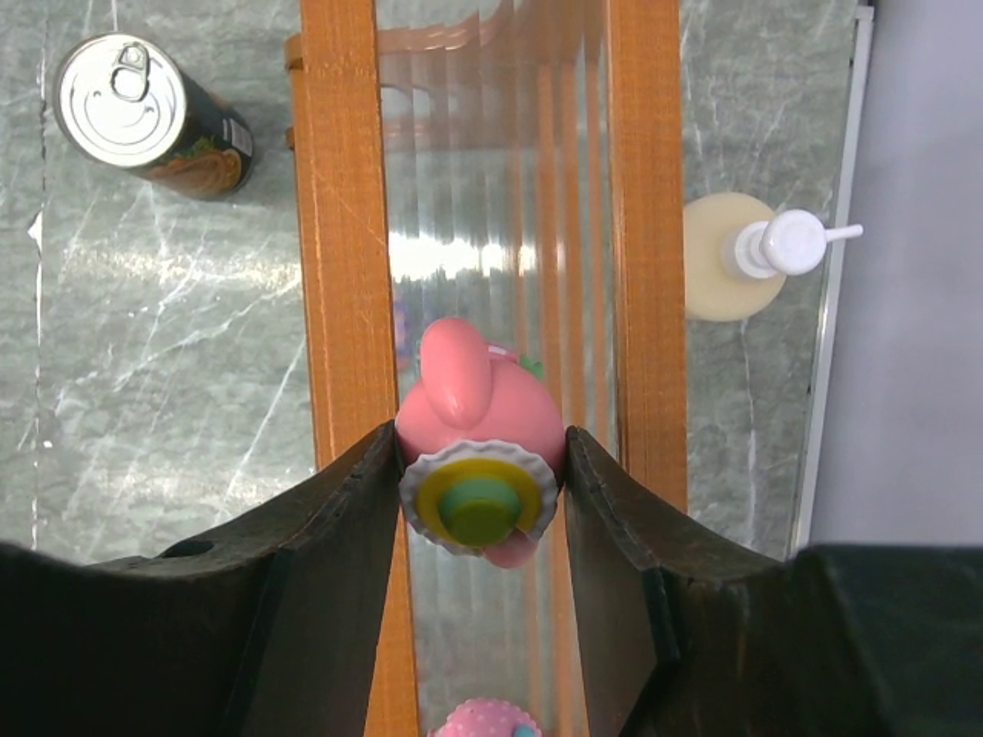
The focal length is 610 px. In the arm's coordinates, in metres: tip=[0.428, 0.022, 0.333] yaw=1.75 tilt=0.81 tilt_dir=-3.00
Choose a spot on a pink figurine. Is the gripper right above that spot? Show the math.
Pink figurine: pixel (479, 423)
Where the gripper would land: (481, 440)
Offset right in the picture ≈ 0.000 m
Offset up in the picture ≈ 0.007 m
Picture right, in the arm's axes = (cos(yaw), sin(yaw)) = (cos(1.75), sin(1.75)) = (-0.178, 0.984)
Picture up, in the arm's axes = (-sin(yaw), cos(yaw)) = (-0.984, -0.178)
Move = offset right × picture right + offset up × picture up = 0.000 × (-0.178, 0.984) + 0.007 × (-0.984, -0.178) = (-0.007, -0.001) m
Target = tip + move = (0.428, 0.022) + (-0.007, -0.001) = (0.421, 0.021) m
Length of the move = √((-0.007)² + (-0.001)²) = 0.007 m
Lined up (within 0.02 m)? 0.007 < 0.02, so yes
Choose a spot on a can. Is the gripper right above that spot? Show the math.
Can: pixel (131, 111)
Where the gripper would land: (481, 440)
Offset right in the picture ≈ -0.199 m
Offset up in the picture ≈ 0.150 m
Picture right, in the arm's axes = (cos(yaw), sin(yaw)) = (cos(1.75), sin(1.75)) = (-0.178, 0.984)
Picture up, in the arm's axes = (-sin(yaw), cos(yaw)) = (-0.984, -0.178)
Move = offset right × picture right + offset up × picture up = -0.199 × (-0.178, 0.984) + 0.150 × (-0.984, -0.178) = (-0.112, -0.223) m
Target = tip + move = (0.428, 0.022) + (-0.112, -0.223) = (0.316, -0.201) m
Length of the move = √((-0.112)² + (-0.223)²) = 0.250 m
Lined up (within 0.02 m)? 0.250 ≥ 0.02, so no
